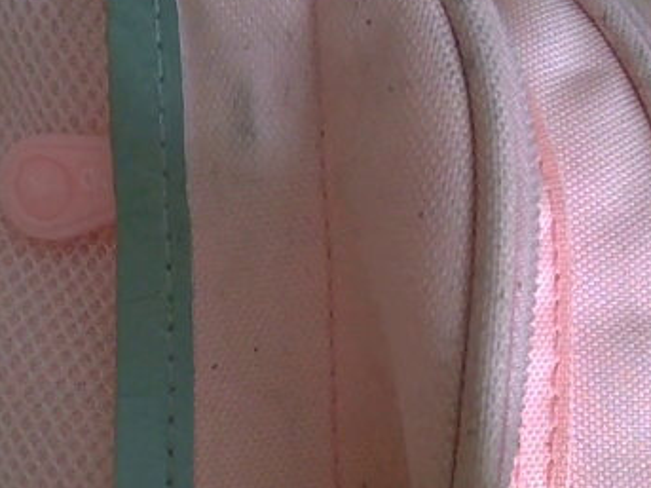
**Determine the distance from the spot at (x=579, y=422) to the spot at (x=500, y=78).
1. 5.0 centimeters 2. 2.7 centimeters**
1

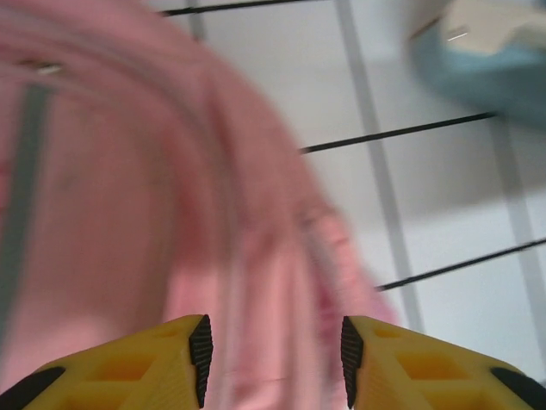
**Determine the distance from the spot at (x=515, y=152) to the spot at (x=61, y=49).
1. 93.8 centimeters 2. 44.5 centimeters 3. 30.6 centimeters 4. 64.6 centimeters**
3

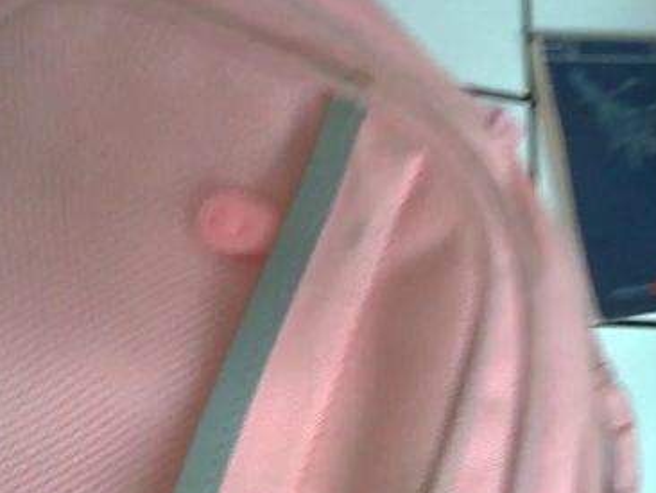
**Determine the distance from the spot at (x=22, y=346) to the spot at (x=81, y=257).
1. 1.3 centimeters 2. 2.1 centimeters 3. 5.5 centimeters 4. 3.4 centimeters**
4

